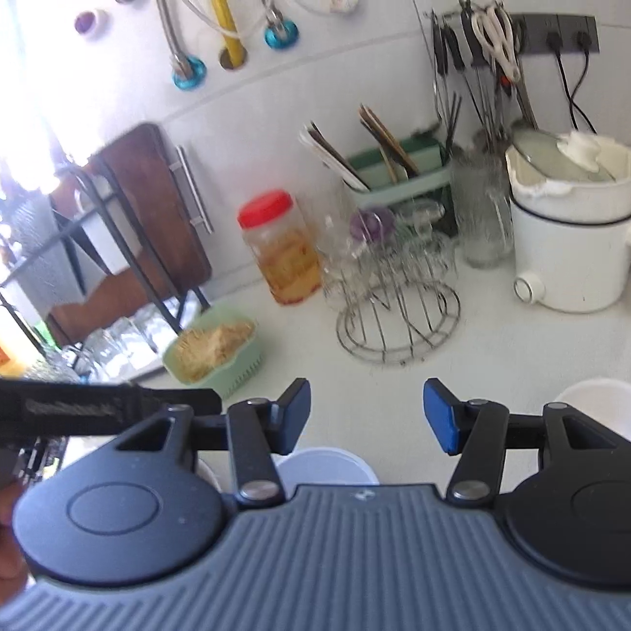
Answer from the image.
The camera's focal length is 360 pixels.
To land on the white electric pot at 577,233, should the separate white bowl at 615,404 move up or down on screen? up
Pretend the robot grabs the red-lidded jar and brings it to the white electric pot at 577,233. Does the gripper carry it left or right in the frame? right
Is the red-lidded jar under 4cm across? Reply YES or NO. NO
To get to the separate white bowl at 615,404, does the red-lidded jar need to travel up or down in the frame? down
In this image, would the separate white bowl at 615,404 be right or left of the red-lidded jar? right
